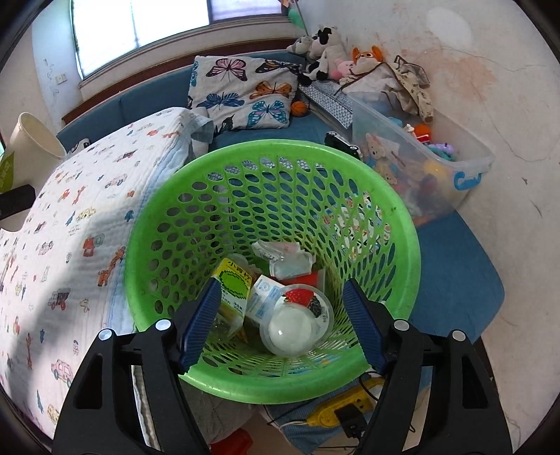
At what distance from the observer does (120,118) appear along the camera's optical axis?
36.02 inches

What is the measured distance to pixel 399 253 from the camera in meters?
0.17

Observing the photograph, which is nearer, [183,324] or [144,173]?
[183,324]

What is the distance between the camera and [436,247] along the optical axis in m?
0.48

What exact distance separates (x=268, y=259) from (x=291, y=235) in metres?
0.07

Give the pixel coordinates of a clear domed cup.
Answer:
(294, 326)

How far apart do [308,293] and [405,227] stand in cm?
15.2

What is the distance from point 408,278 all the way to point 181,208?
244 millimetres

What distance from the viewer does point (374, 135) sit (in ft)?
1.78

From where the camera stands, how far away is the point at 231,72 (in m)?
0.88

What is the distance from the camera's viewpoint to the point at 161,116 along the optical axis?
421 mm

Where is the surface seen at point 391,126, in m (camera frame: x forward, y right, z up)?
(0.423, 0.260, 0.236)

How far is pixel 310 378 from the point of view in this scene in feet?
0.36

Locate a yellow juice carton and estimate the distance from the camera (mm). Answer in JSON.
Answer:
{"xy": [235, 284], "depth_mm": 251}

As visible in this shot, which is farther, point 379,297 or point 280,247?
point 280,247

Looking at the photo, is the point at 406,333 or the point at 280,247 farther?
the point at 280,247

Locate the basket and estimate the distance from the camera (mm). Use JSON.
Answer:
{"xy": [273, 151], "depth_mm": 255}

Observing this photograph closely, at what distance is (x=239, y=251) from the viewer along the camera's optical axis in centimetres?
36.3

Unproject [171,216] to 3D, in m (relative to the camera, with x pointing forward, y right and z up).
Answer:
(0.222, -0.125, 0.011)

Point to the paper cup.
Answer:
(32, 137)

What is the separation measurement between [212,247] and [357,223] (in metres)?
0.21
